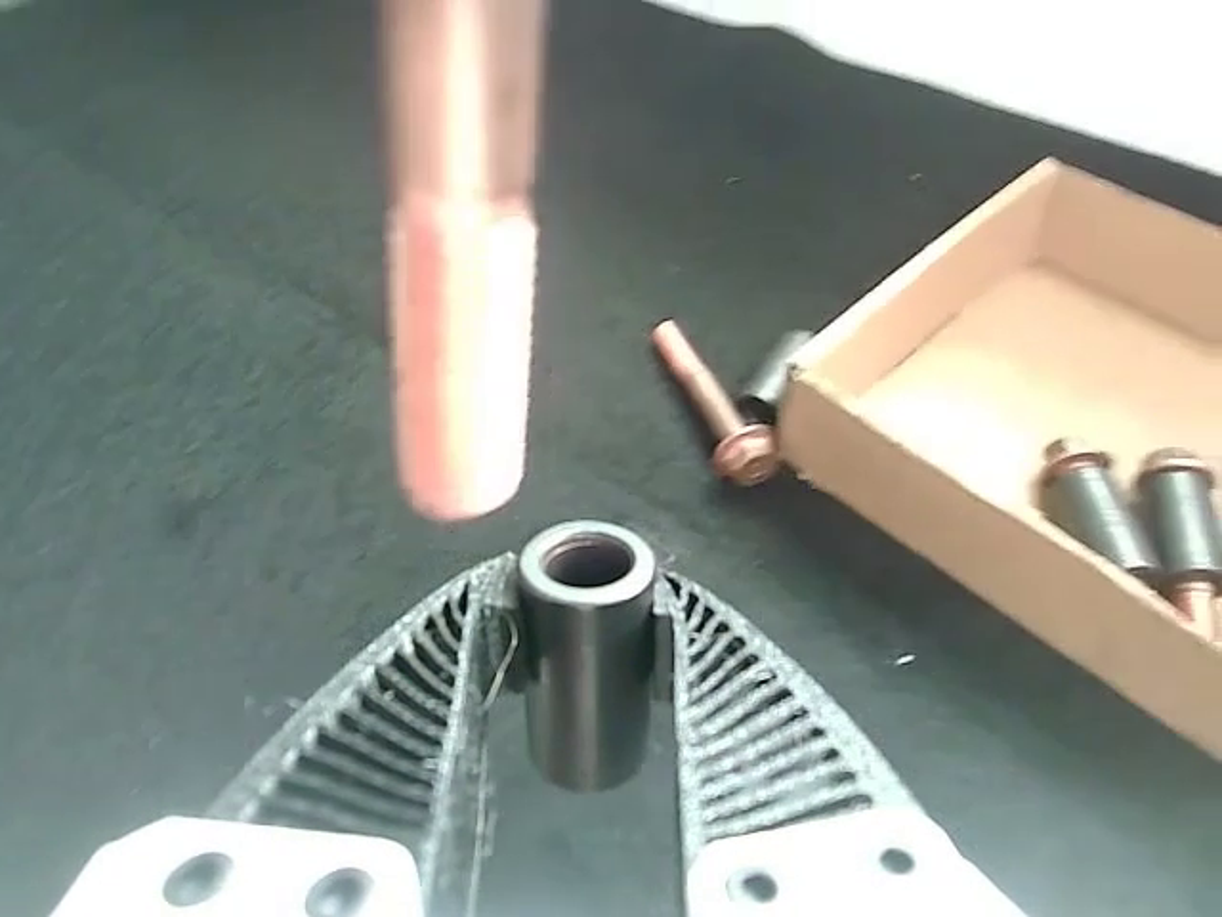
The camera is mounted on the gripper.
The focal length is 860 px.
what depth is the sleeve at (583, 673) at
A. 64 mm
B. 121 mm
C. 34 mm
B

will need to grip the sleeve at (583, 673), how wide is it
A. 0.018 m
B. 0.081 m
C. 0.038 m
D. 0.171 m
A

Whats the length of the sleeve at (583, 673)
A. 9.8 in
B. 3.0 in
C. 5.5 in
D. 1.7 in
D

